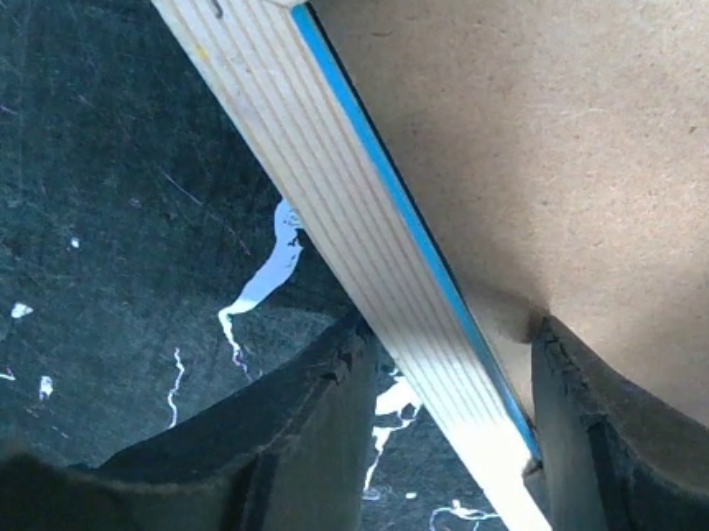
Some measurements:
- the point at (27, 181) depth (inches): 5.2
- the point at (676, 255) distance to camera (inches): 5.2
- 3D dist the point at (438, 147) to the point at (606, 480) (inches): 2.4
- the point at (484, 230) vs the point at (606, 480) nearer: point at (606, 480)
- the point at (438, 147) depth from viewpoint (inches): 4.5
- the point at (568, 61) range from camera (inches): 4.1
- depth at the point at (474, 249) (inches): 5.1
